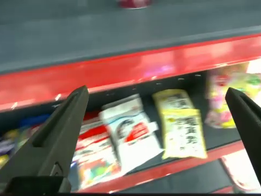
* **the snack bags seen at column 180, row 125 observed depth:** 0.60 m
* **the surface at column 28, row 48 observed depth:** 0.25 m
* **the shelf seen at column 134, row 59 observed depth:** 0.23 m
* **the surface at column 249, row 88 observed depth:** 0.52 m
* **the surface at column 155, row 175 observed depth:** 0.54 m
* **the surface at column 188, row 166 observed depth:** 0.56 m
